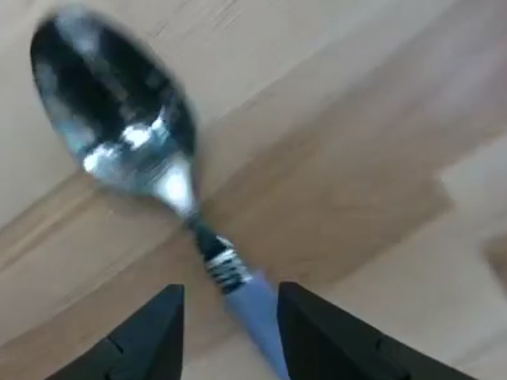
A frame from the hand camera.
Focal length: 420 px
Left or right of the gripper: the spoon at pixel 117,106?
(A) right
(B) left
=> (B)
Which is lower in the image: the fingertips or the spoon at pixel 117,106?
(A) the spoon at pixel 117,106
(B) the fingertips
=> (B)
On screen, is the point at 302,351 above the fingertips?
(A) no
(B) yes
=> (A)
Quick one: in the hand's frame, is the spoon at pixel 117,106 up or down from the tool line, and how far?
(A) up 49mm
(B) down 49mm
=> (A)
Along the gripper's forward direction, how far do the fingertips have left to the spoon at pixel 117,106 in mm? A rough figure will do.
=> 19mm.
